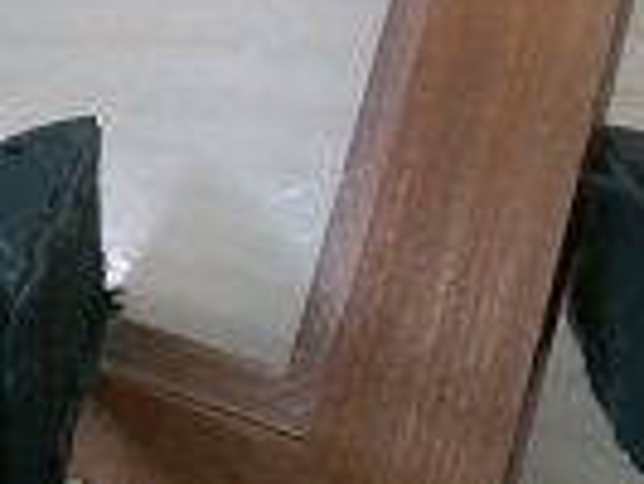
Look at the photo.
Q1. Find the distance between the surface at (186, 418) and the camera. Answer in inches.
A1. 3.6 in

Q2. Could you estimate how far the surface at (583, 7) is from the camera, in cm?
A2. 9.3 cm

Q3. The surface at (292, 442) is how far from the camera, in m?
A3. 0.087 m

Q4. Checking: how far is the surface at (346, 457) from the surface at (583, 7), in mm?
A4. 44 mm

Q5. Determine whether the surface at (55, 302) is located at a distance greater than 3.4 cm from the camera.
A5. yes

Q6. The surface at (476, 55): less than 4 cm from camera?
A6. no

